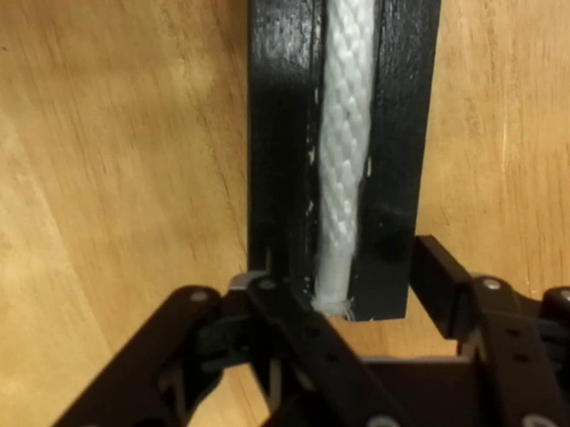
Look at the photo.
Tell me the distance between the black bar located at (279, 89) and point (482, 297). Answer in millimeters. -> 93 millimeters
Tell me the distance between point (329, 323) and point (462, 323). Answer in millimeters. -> 54 millimeters
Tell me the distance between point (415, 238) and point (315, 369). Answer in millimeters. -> 97 millimeters
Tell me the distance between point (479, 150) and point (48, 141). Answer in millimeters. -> 215 millimeters
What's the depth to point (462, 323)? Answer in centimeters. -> 13.0 centimeters
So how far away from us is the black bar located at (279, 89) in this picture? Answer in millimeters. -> 154 millimeters
